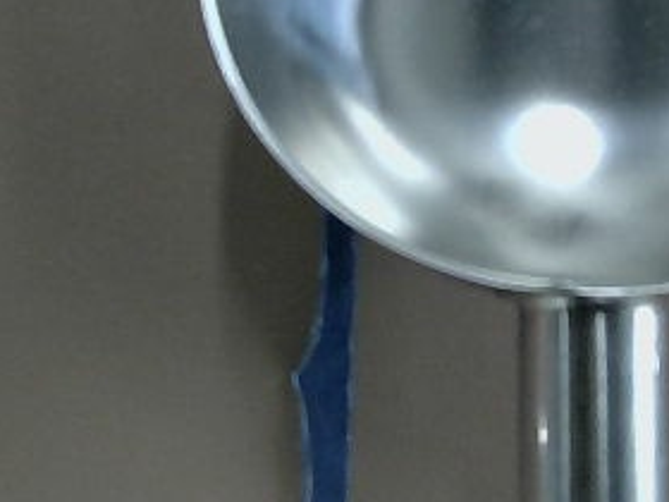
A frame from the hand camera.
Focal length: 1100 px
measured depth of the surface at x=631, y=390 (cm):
12
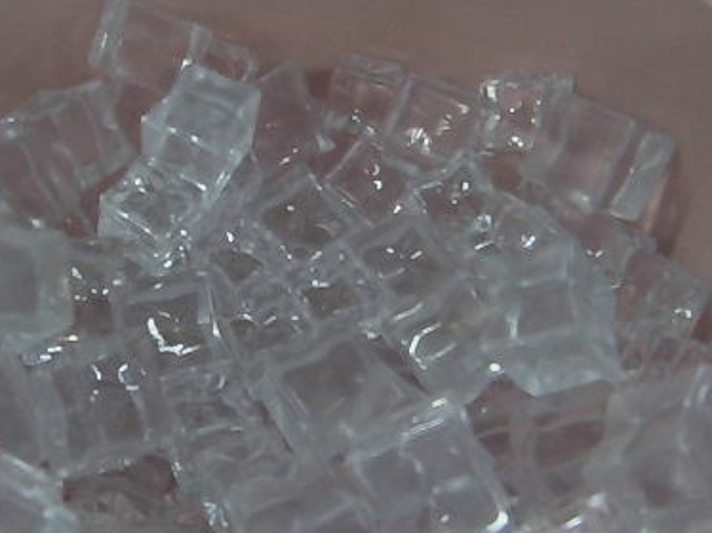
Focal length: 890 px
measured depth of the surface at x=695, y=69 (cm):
20
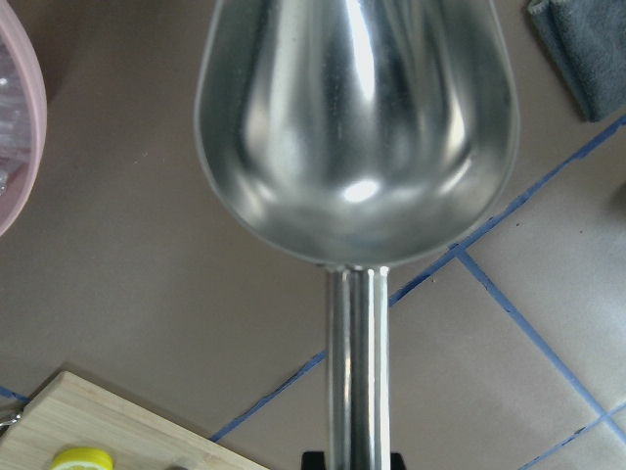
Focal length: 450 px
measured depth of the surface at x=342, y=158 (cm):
15
